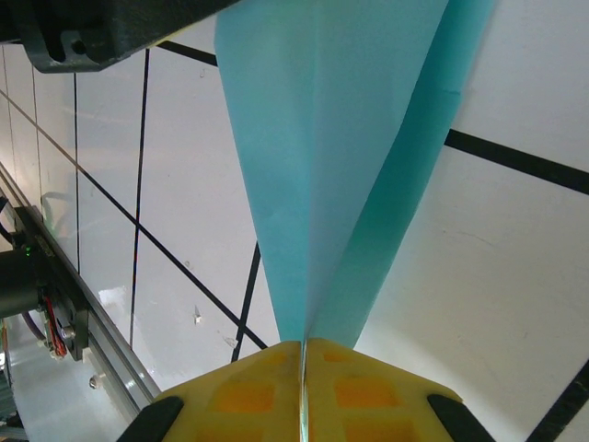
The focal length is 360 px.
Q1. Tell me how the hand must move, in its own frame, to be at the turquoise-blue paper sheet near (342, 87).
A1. Travel 0.4 inches right, 2.4 inches up and 1.5 inches forward.

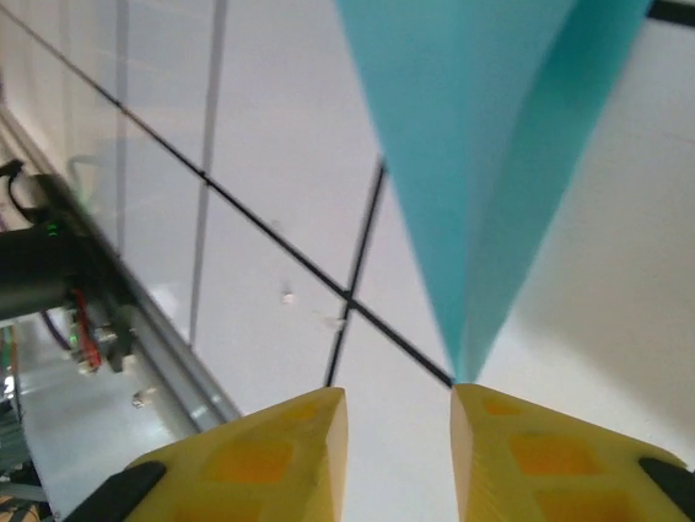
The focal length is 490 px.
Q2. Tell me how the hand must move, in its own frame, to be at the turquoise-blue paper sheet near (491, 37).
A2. Travel 0.8 inches right, 2.5 inches up and 1.9 inches forward.

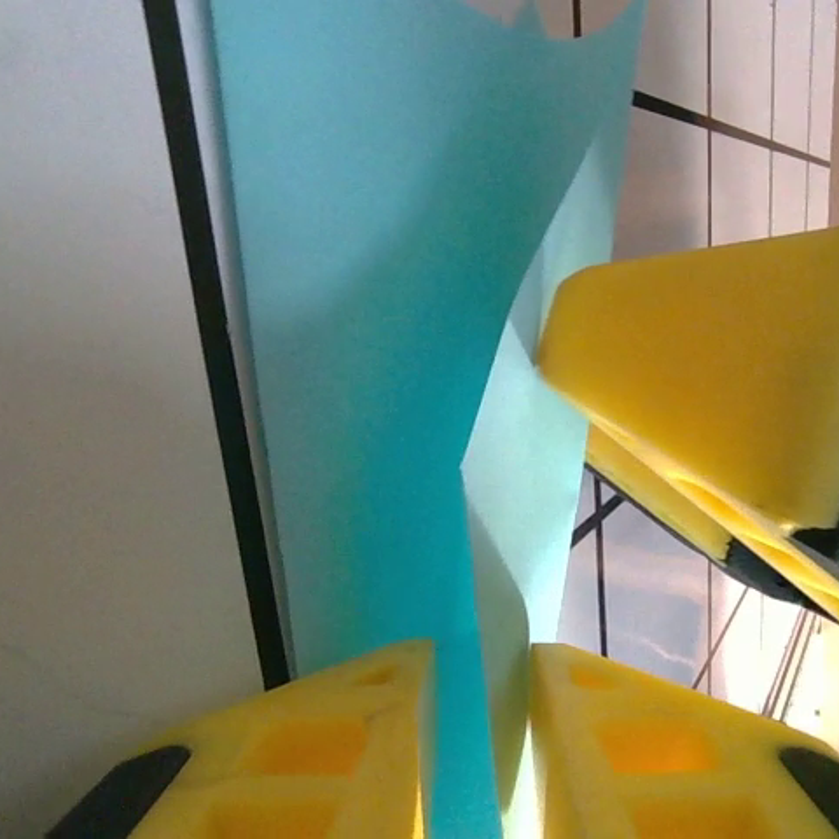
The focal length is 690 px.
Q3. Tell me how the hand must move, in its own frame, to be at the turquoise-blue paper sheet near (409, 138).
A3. Travel 0.4 inches left, 2.5 inches up and 1.6 inches forward.

